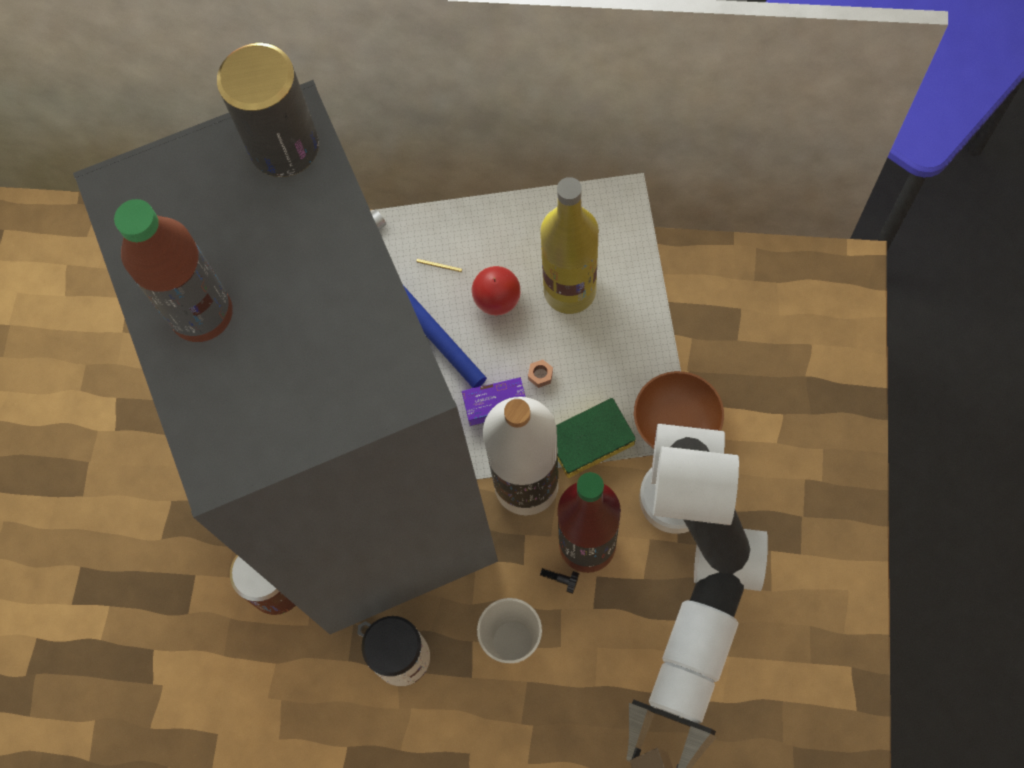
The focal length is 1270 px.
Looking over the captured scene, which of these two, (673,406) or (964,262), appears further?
(964,262)

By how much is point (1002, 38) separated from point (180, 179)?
1643 millimetres

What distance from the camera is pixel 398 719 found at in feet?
5.351

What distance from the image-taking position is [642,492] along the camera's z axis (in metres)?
1.684

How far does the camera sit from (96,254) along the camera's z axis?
73.99 inches

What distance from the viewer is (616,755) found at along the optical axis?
5.262ft

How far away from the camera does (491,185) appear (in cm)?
211.0

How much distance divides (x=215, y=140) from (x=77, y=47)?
2.539 feet

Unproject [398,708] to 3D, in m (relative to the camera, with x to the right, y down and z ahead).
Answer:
(-0.146, 0.419, 1.636)

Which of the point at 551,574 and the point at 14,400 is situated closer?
the point at 551,574

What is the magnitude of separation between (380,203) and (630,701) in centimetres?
100.2

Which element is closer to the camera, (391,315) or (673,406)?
(391,315)

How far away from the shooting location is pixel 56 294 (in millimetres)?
1860

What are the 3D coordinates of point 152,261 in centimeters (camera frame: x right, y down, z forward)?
(-28.0, -9.5, 98.8)

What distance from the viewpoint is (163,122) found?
6.605 feet

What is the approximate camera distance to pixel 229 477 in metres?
1.079

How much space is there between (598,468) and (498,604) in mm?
255
